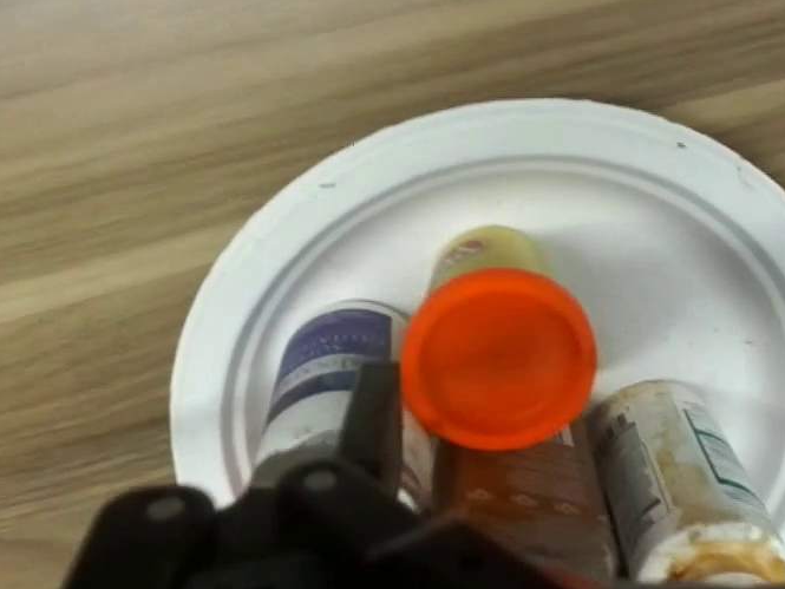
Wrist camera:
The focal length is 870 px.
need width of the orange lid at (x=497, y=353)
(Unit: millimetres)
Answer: Roughly 49 mm.
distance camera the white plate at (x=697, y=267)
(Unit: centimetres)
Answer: Roughly 27.0 cm.
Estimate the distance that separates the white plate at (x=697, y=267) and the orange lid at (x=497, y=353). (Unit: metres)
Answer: Roughly 0.082 m.
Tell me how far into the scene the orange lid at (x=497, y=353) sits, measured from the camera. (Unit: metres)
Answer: Roughly 0.223 m.
